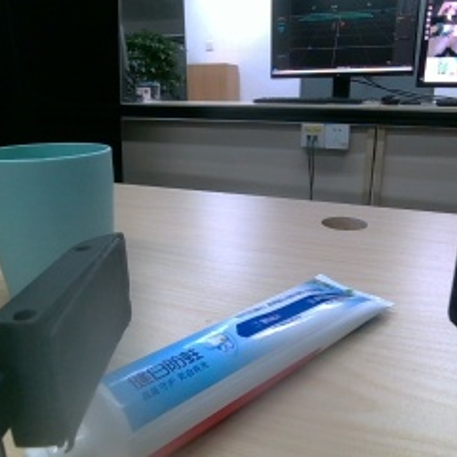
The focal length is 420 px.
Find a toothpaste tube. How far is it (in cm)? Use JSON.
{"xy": [166, 395], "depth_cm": 15.2}
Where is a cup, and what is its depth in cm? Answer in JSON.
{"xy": [42, 183], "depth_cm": 23.6}
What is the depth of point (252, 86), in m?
2.480
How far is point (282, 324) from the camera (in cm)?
20.7
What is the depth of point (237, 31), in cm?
240.4
